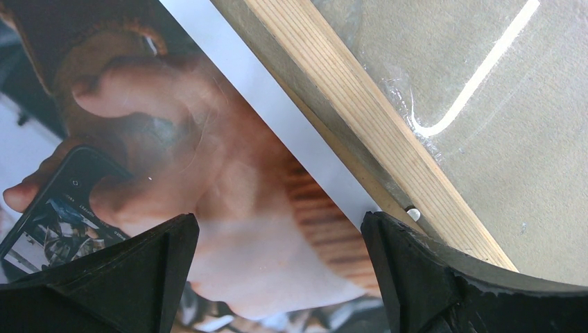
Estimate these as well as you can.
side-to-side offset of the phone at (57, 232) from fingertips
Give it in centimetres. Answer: 12.7cm to the left.
